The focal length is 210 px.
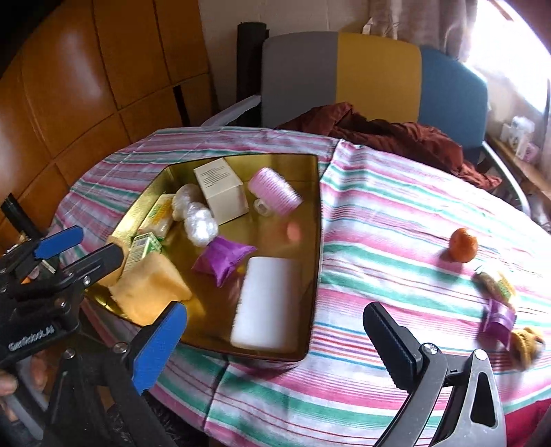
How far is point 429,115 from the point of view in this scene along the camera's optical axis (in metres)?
0.61

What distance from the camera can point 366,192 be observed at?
31.2cm

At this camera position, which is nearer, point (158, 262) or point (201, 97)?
point (158, 262)

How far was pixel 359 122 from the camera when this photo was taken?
0.51 meters

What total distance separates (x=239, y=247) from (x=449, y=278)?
0.27m

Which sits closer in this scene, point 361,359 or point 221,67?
point 361,359

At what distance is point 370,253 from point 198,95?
1395 mm

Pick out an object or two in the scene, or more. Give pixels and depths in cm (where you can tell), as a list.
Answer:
- purple packet (499, 320)
- pink roller (276, 190): 24.9 cm
- gold tray (315, 220)
- white block (268, 302): 18.7 cm

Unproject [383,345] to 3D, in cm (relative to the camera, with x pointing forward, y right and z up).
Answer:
(8.2, 5.2, -5.0)

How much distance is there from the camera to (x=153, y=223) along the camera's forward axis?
286mm

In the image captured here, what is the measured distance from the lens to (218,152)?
1.484 feet

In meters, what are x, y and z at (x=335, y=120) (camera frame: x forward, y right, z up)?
(0.524, 0.176, 0.347)

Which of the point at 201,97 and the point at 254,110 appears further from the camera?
the point at 201,97

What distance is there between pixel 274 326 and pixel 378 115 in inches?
37.65

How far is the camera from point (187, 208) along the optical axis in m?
0.27

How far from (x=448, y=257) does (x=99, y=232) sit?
62.3 centimetres

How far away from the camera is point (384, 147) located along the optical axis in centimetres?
45.8

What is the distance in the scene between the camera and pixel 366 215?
0.917ft
